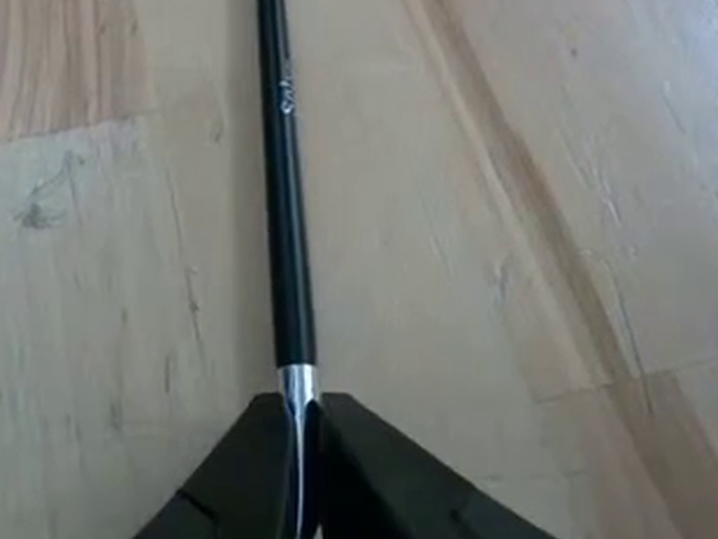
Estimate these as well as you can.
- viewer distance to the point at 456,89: 121mm
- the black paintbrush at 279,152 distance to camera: 113mm
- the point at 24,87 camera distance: 110mm
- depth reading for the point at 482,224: 113mm
